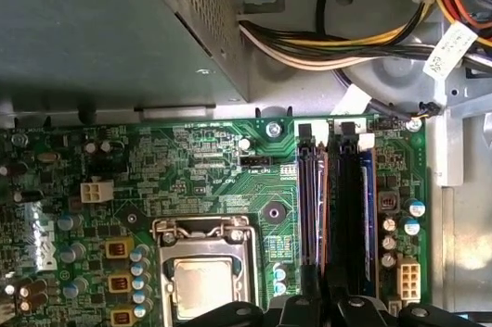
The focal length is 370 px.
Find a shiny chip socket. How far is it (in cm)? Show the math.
Location: (203, 273)
Edge pixels: (161, 274), (256, 263)
Size in the image = sqrt((256 - 161)^2 + (274 - 263)^2) = 96 px
Physical size: about 5.0 cm
Distance = focal length * physical size / size in the image = 370 * 5.0 / 96 = 19.3 cm
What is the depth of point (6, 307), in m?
0.194
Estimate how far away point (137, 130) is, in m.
0.190
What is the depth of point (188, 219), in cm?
19.0
